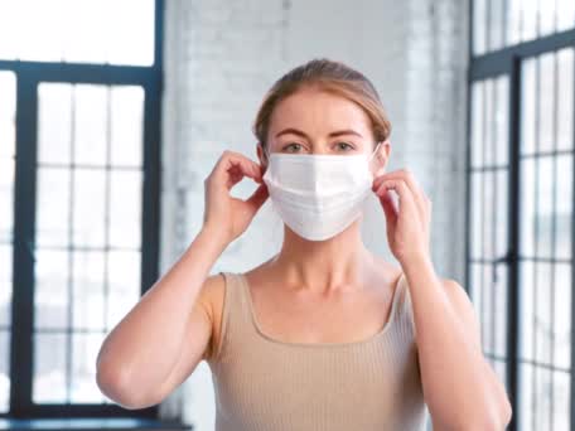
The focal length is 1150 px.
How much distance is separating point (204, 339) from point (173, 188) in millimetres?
4369

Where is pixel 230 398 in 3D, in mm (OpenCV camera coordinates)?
(-76, 244, 1535)

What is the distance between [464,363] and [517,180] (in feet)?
12.4

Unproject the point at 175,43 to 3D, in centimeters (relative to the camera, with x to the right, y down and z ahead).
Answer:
(-57, -88, 589)

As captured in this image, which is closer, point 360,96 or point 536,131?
point 360,96

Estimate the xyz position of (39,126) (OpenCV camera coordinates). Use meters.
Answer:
(-1.29, -0.46, 6.00)

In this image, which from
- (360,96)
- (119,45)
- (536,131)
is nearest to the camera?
(360,96)

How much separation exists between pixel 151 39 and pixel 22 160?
0.92 m

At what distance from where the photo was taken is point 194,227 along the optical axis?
5.74m

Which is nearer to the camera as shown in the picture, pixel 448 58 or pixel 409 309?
pixel 409 309

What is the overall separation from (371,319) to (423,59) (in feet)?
13.4

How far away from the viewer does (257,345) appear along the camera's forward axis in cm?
153

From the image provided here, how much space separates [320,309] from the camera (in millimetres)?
1579

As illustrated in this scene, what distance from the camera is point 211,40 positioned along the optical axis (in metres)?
5.73

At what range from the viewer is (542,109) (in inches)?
197

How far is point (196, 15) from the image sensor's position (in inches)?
225

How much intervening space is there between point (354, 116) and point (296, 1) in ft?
14.5

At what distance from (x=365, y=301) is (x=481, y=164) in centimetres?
404

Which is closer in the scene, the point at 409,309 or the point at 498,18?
the point at 409,309

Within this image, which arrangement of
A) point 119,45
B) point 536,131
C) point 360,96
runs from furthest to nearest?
point 119,45 > point 536,131 > point 360,96

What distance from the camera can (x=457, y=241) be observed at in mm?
5634

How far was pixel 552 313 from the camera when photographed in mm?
4923

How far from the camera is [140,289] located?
19.9 feet
